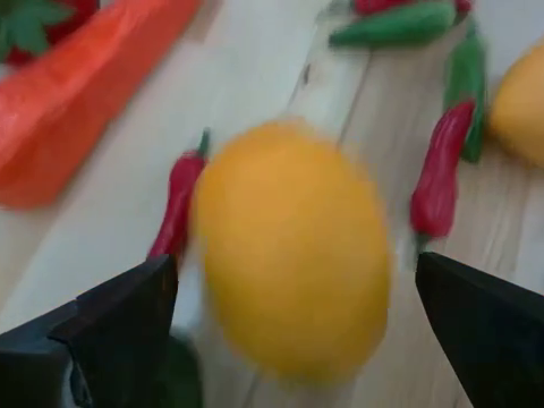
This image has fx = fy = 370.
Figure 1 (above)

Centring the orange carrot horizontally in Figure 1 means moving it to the right.
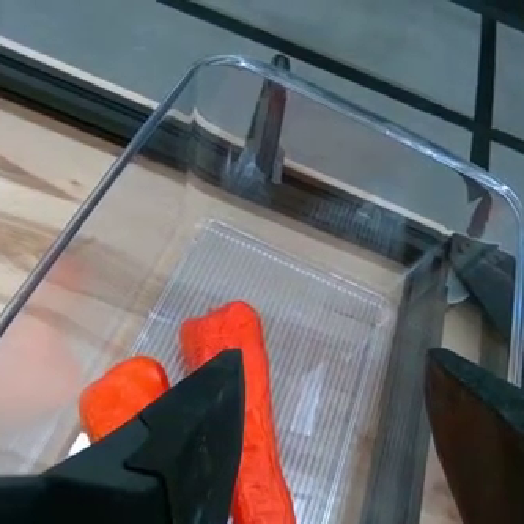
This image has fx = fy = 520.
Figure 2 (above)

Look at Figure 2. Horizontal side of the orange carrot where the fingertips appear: right
